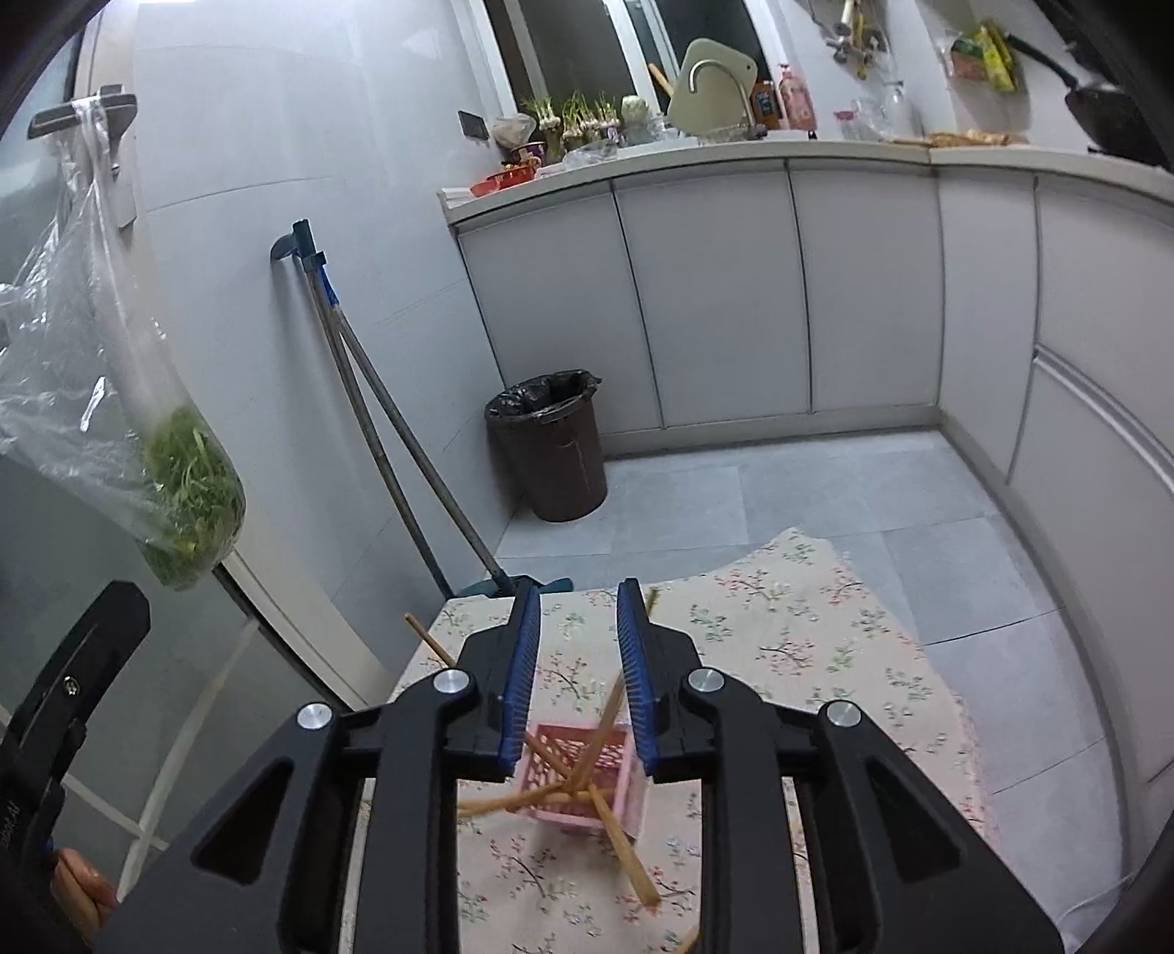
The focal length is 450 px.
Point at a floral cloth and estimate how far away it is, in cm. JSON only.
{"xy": [784, 617], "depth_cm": 40.9}
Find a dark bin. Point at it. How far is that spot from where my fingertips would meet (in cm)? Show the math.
Where the fingertips would meet: pixel (583, 609), depth ≈ 12.9 cm
Dark bin: pixel (544, 428), depth ≈ 95.2 cm
Forward = object depth − fingertip depth = 95.2 − 12.9 = 82.3 cm
Right of the fingertips ≈ -7.6 cm
Down from the fingertips ≈ -15.4 cm
Distance = √(forward² + right² + down²) = √(82.3² + (-7.6)² + (-15.4)²) = 84.1 cm
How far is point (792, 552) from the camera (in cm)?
48.6
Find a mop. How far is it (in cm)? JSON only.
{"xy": [299, 243], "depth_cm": 41.6}
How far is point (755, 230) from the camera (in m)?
0.840
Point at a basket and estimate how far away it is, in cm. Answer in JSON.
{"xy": [609, 776], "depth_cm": 27.2}
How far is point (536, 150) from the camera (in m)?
1.255
